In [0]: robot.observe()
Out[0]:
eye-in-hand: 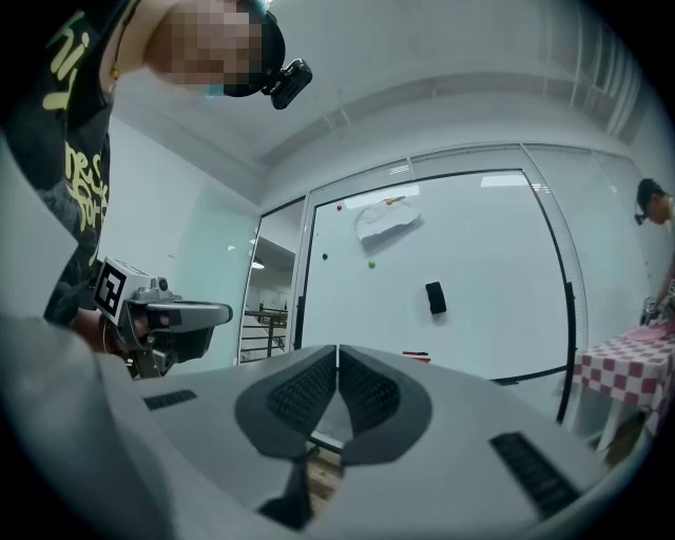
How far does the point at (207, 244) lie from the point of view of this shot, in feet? 4.8 ft
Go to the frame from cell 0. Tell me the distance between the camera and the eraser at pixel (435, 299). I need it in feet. 1.6 ft
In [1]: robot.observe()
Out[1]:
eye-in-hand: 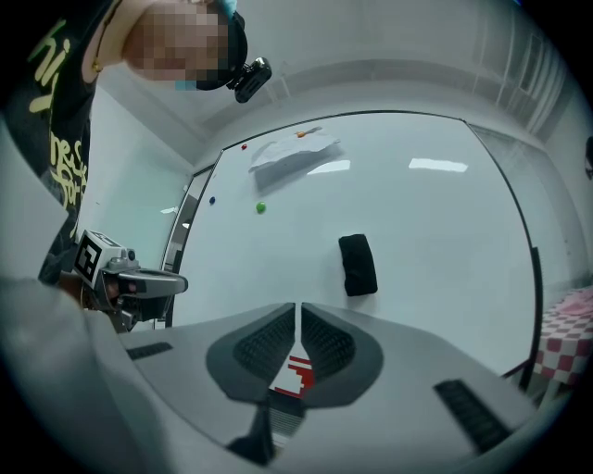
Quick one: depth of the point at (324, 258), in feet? 1.0 ft
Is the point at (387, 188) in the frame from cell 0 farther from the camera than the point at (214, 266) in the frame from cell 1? Yes
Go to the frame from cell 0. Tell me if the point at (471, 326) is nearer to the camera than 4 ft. Yes
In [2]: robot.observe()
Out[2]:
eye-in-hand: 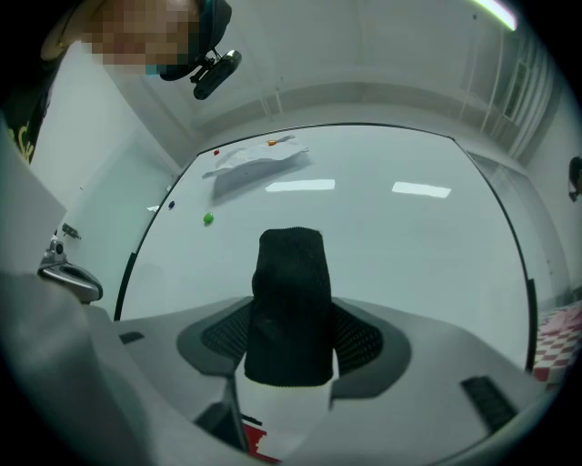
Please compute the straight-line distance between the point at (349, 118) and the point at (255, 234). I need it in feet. 6.3 ft
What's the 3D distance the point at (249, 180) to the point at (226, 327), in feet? 1.2 ft
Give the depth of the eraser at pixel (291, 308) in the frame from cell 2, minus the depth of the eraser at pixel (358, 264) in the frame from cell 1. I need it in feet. -0.5 ft
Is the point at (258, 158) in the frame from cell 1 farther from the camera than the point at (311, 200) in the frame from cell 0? No
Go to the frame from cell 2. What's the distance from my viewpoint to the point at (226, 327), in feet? 0.2 ft
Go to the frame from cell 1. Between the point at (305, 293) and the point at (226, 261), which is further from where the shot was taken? The point at (226, 261)
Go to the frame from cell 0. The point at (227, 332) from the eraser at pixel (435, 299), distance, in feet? 6.2 ft
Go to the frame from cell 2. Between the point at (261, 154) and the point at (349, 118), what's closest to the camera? The point at (261, 154)
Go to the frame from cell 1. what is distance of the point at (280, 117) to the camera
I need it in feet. 4.7 ft
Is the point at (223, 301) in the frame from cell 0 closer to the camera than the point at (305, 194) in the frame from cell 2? No
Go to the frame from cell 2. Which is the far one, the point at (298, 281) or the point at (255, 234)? The point at (255, 234)
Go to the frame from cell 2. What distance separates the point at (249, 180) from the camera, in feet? 1.2 ft
